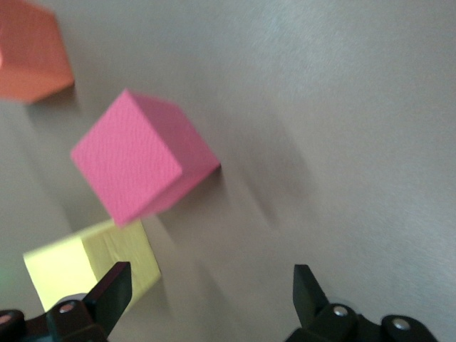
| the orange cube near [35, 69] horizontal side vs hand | left |
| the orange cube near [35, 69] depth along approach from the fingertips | 6 cm |
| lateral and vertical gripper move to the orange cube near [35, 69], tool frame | left by 14 cm and up by 14 cm |
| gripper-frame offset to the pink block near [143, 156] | left by 4 cm, up by 7 cm and forward by 0 cm |
